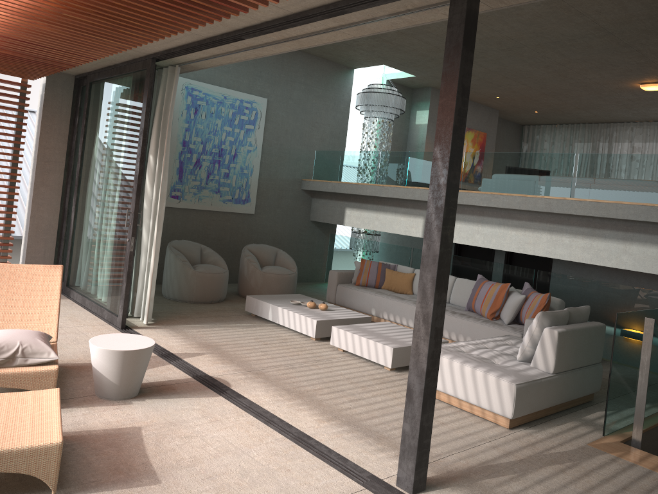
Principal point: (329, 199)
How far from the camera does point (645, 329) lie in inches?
174

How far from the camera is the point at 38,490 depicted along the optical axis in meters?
2.88

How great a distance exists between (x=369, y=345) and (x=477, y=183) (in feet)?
11.0

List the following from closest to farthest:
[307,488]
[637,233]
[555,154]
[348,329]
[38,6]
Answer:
[307,488], [38,6], [348,329], [637,233], [555,154]

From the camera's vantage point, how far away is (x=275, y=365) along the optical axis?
5.37 m

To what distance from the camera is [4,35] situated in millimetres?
5129

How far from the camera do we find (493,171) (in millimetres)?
7907

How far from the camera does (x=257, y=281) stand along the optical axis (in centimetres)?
852

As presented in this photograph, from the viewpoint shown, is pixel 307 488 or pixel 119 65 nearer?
pixel 307 488

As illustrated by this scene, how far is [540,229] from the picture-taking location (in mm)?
7406

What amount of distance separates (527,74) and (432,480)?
8544mm

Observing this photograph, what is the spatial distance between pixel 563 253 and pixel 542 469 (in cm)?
390

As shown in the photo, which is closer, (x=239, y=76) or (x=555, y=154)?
(x=555, y=154)

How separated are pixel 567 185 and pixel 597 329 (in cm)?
238

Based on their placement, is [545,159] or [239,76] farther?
[239,76]

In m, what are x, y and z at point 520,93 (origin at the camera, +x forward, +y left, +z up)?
(11.92, -4.01, 2.22)

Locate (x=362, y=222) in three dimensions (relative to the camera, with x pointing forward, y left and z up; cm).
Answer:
(984, -58, -40)

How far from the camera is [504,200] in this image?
7514 millimetres

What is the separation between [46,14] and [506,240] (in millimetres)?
6055

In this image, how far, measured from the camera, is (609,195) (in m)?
6.71

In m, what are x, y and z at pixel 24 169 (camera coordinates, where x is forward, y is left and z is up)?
(12.46, 6.67, 0.65)

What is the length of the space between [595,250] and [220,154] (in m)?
5.84

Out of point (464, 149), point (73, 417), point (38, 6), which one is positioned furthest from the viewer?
point (464, 149)
